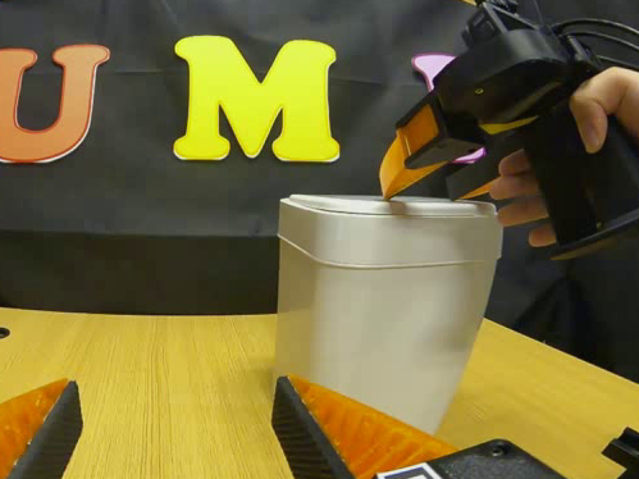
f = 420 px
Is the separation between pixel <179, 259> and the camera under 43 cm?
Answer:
no
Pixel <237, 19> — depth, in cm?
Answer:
75.7
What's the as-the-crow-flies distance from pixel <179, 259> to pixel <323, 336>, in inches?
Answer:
18.6
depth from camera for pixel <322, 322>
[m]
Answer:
0.333
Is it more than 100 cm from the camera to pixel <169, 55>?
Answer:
no
